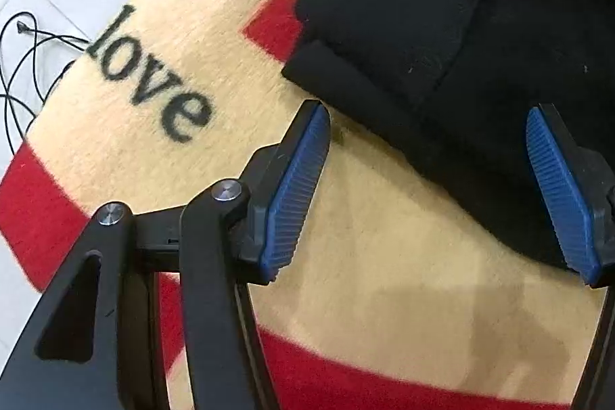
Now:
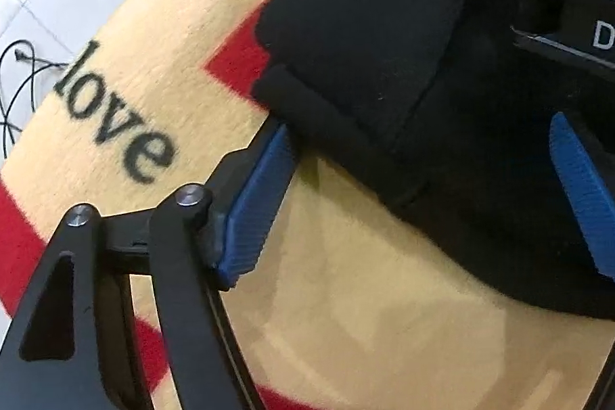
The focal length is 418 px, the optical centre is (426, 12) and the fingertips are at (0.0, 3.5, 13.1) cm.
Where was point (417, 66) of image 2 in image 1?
[444, 40]
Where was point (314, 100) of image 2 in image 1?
[347, 71]
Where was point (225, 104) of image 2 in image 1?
[262, 66]
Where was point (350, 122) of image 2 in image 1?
[381, 92]
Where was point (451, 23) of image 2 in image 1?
[475, 2]
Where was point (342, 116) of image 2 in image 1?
[373, 86]
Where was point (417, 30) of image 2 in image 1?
[445, 1]
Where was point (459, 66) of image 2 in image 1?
[483, 40]
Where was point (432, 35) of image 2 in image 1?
[458, 11]
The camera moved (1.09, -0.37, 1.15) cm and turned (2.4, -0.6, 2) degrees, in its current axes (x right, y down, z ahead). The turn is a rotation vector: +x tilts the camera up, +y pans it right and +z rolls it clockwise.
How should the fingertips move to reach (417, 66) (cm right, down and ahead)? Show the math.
Same point in image 1: (444, 40)
Lens distortion: small
Corrected for the turn = (444, 40) rotated by (-2.4, 0.6, -2) degrees = (450, 57)
Parallax in x = 450 - 417 = 33 px
Pixels from centre = 450 - 426 = 24 px
Depth = (focal length * move right - pixels from centre * move ahead) / parallax = (418 * 1.09 - 24 * 1.15) / 33 = (455.62 - 27.6) / 33 = 428.02 / 33 = 13.0 cm
Right of the camera = (x - centre x) * depth / focal length = (417 - 426) * 13.0 / 418 = -0.3 cm
Down from the camera = (y - centre y) * depth / focal length = (66 - 12) * 13.0 / 418 = 1.7 cm
Offset = (right, down, depth) - fingertips = (-0.3, 1.7, 13.0) - (0.0, 3.5, 13.1) = (-0.3, -1.8, -0.1) cm
Would the fingertips close on that exact spot? maybe
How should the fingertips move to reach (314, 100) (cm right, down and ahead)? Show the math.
Same point in image 1: (347, 71)
Lens distortion: too large to triangulate
Estimated depth ~ 11.2 cm
Right of the camera = (x - centre x) * depth / focal length = (314 - 426) * 11.2 / 418 = -3.0 cm
Down from the camera = (y - centre y) * depth / focal length = (100 - 12) * 11.2 / 418 = 2.4 cm
Offset = (right, down, depth) - fingertips = (-3.0, 2.4, 11.2) - (0.0, 3.5, 13.1) = (-3.0, -1.1, -1.9) cm
Would the fingertips close on that exact spot? maybe
